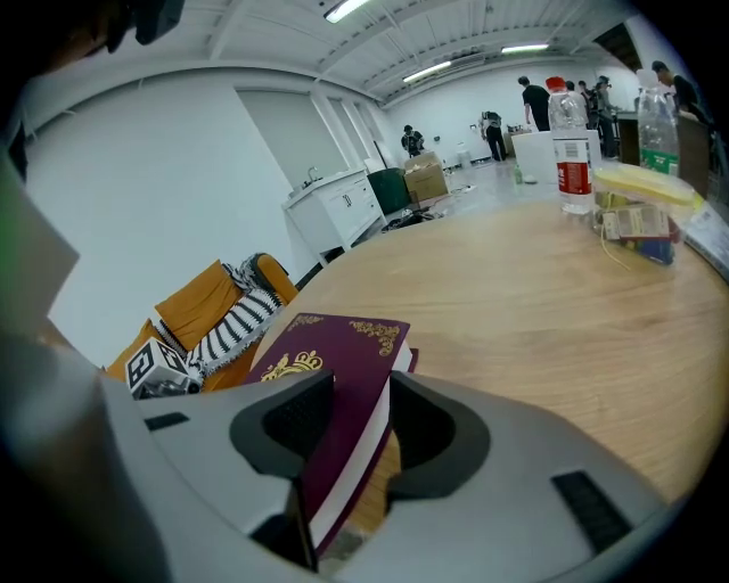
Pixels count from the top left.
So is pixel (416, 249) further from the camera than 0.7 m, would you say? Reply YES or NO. NO
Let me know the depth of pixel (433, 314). 0.181 m, roughly.
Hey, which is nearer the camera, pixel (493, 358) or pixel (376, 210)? Going with pixel (493, 358).
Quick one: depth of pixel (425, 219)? It's about 1.449 m away.
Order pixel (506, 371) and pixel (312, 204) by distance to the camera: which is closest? Pixel (506, 371) is nearer the lens.
